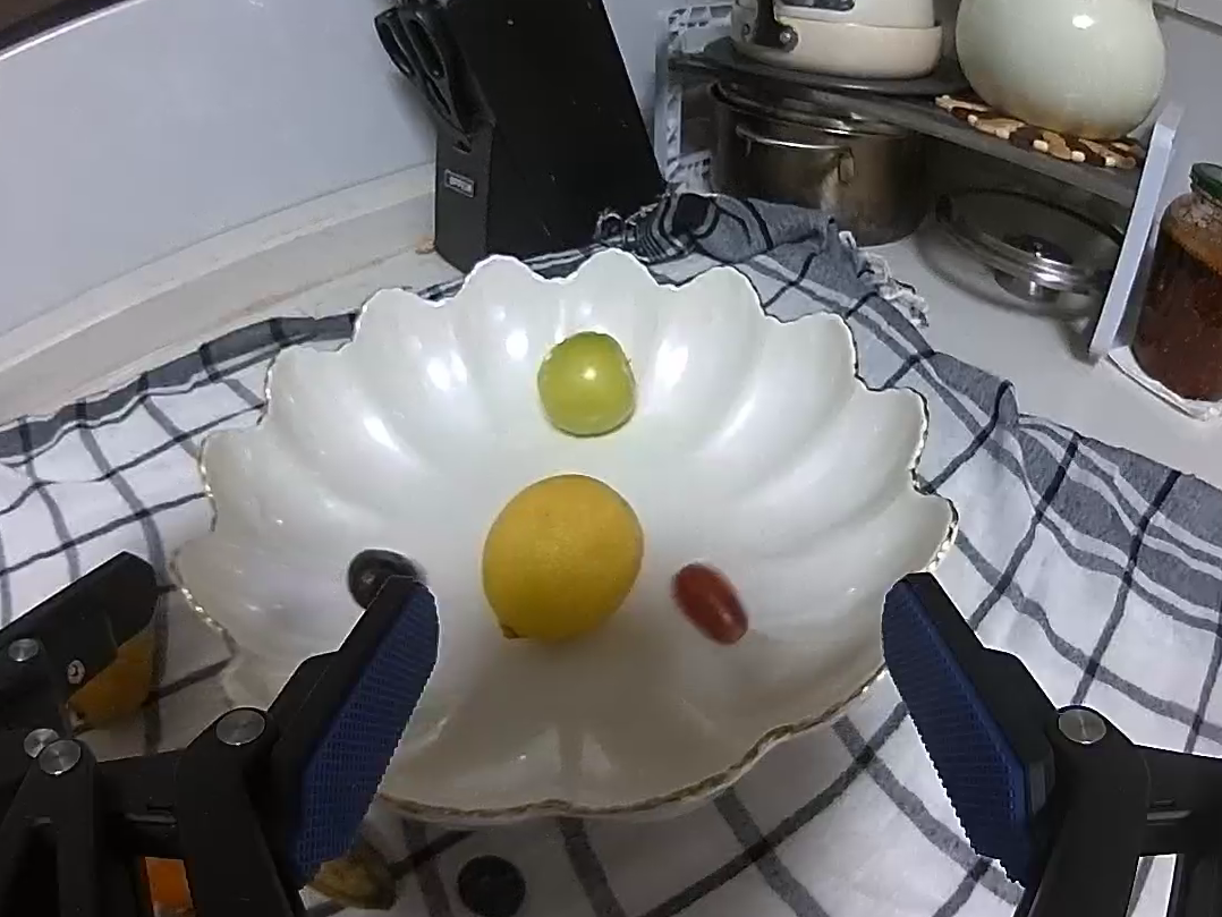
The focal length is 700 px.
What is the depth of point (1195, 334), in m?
0.354
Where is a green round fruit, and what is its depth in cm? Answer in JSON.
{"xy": [584, 382], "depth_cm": 31.9}
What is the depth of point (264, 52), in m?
0.386
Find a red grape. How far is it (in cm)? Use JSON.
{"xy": [712, 603], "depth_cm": 25.5}
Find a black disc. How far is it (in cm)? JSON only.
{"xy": [491, 886], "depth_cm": 16.9}
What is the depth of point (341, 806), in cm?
7.1
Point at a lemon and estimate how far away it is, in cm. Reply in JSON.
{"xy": [561, 558], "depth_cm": 22.4}
